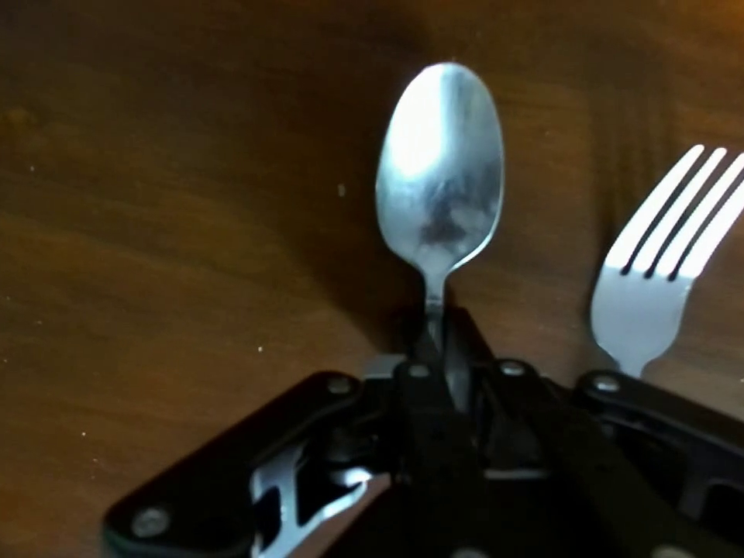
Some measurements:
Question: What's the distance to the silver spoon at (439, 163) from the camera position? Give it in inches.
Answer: 6.1 inches

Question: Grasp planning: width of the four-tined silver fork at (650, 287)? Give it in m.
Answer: 0.027 metres

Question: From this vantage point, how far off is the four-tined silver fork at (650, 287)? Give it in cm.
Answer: 16.7 centimetres

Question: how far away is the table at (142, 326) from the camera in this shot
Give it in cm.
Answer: 17.3 centimetres

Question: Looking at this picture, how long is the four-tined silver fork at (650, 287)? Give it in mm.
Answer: 66 millimetres

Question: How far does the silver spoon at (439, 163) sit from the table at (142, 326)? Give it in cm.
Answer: 10.0 centimetres

